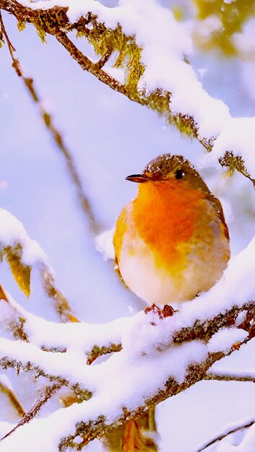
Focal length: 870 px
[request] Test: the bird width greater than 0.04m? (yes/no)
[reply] yes
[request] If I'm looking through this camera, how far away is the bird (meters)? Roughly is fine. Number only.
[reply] 0.57
